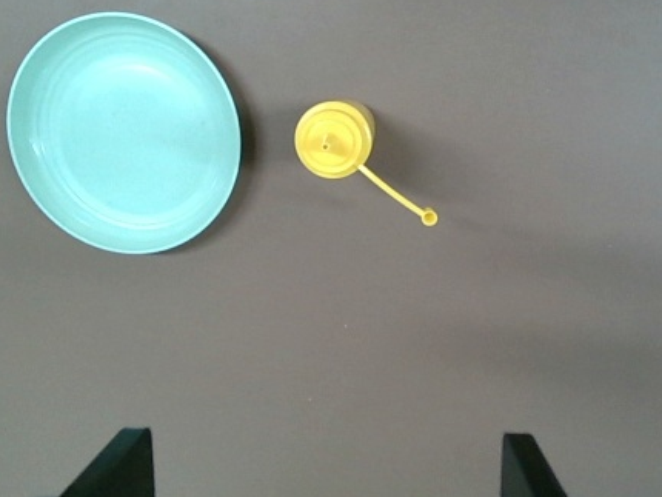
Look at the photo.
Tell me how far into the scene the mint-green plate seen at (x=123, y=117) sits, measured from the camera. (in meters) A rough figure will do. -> Roughly 0.51 meters.
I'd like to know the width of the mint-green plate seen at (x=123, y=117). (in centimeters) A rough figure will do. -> Just about 20 centimeters.
